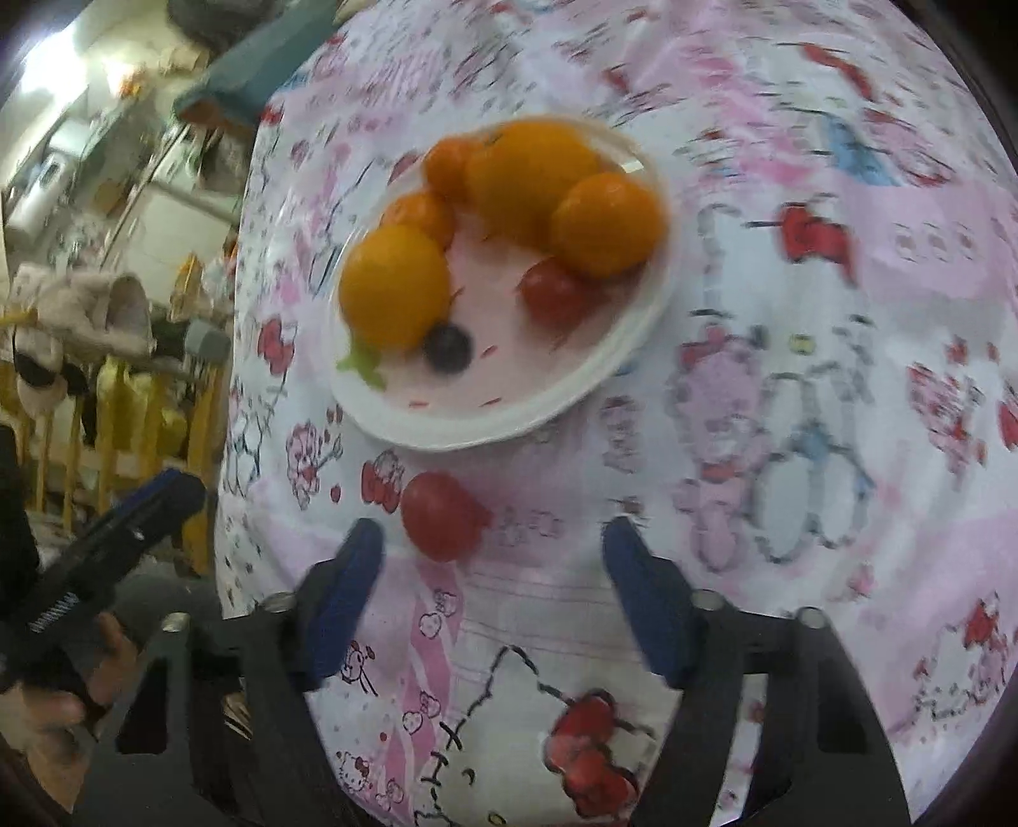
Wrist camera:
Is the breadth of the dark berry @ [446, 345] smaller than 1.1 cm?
No
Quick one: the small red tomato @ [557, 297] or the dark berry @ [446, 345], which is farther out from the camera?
dark berry
